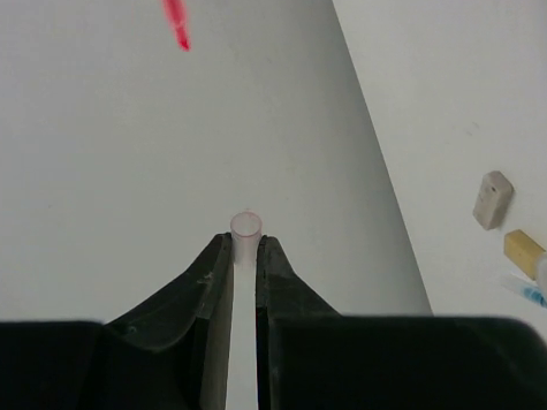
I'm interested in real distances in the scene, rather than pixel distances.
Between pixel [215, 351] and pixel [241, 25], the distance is fifty-eight centimetres.
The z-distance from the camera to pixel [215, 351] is nine centimetres.
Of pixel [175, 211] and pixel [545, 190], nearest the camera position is pixel [545, 190].
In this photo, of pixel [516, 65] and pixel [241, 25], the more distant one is pixel [241, 25].
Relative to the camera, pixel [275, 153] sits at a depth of sixty-four centimetres.
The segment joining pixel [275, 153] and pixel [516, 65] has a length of thirty-nine centimetres.
